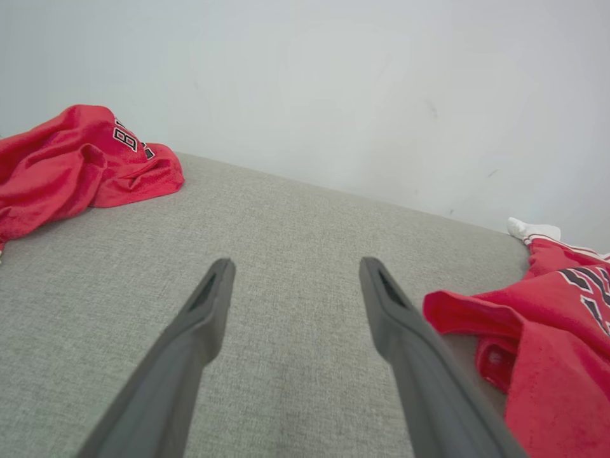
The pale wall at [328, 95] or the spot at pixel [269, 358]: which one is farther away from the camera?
That's the pale wall at [328, 95].
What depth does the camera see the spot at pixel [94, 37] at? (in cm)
Estimated at 51cm.
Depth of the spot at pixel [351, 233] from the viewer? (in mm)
I'd say 284mm.
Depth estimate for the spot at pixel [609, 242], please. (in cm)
Roughly 68cm from the viewpoint.
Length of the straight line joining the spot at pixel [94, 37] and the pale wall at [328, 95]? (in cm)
I'd say 42cm.
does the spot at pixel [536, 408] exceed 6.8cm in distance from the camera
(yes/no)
yes
